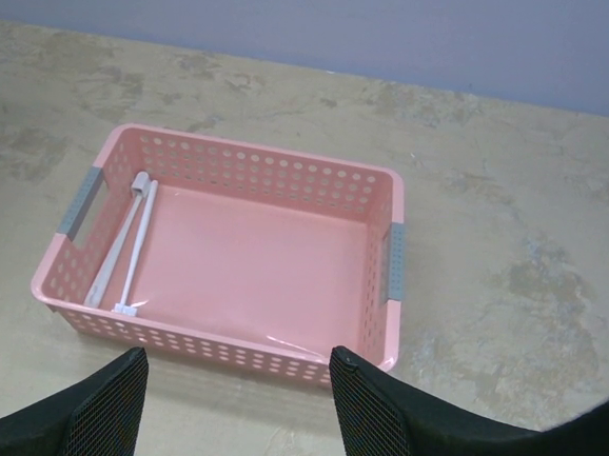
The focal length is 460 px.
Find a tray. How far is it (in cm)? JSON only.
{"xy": [267, 284], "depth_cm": 46.7}
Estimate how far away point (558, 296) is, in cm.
46.9
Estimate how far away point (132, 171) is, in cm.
50.5
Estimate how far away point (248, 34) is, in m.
0.651
